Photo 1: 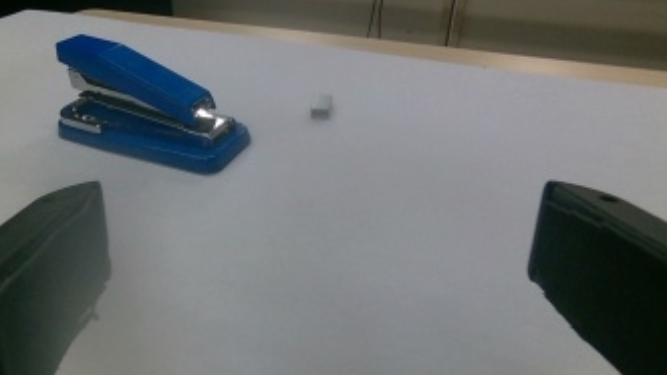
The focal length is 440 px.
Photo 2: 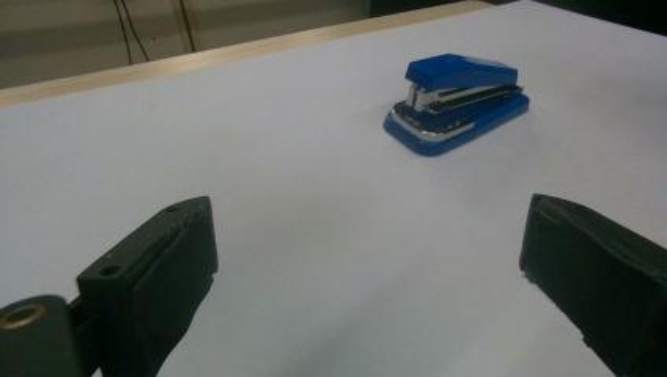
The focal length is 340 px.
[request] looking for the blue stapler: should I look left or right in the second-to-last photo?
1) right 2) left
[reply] 2) left
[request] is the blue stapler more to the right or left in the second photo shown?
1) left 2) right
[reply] 2) right
